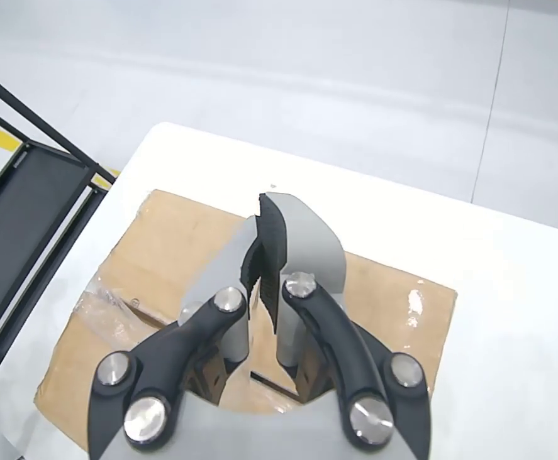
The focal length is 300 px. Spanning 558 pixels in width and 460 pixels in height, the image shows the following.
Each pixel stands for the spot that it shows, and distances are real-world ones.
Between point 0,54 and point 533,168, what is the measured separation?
3229 mm

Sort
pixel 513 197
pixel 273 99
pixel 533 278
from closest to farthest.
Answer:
pixel 533 278, pixel 513 197, pixel 273 99

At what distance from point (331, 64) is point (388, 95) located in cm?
32.5

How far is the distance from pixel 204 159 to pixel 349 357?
20.26 inches

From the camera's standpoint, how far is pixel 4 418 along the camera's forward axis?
427 mm

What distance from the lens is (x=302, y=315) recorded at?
0.276 feet

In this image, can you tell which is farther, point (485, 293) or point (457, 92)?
point (457, 92)

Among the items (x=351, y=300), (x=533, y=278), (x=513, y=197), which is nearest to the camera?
(x=351, y=300)

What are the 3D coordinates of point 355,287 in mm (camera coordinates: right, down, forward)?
(61, 51, 259)

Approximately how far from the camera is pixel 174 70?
1.545 meters

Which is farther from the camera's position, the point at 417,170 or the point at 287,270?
the point at 417,170

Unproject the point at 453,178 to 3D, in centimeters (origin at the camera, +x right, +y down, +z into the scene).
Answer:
(62.3, -17.0, 108.4)

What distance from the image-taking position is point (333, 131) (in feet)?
4.077

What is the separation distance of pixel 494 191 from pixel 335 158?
22.35 inches

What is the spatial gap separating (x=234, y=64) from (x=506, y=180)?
1.306 metres

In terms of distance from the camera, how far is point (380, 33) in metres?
1.390

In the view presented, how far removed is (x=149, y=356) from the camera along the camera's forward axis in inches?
2.82

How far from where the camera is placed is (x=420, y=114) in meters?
1.200

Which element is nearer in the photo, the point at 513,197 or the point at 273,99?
the point at 513,197

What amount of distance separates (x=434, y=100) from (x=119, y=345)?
4.493 feet

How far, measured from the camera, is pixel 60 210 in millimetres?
791

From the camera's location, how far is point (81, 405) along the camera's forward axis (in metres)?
0.263

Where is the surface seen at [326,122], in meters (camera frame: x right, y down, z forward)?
(0.193, -0.437, 1.265)
